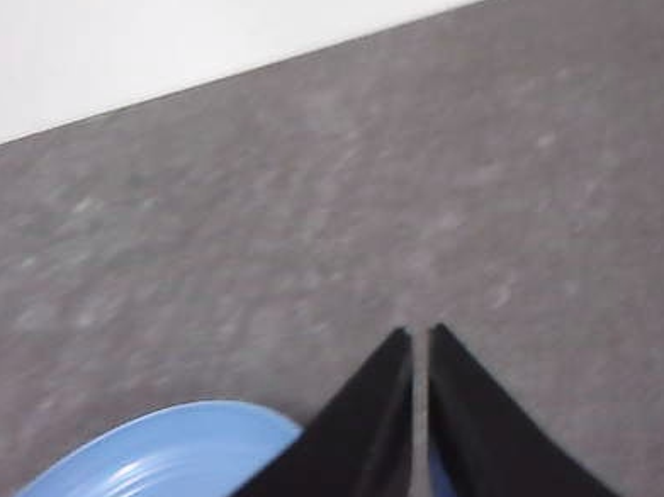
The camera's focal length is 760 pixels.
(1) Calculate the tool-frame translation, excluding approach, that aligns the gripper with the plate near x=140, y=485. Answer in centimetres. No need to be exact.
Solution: Move 13 cm left and 20 cm down.
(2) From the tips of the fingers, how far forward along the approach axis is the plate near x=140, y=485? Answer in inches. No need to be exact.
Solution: 7 in.
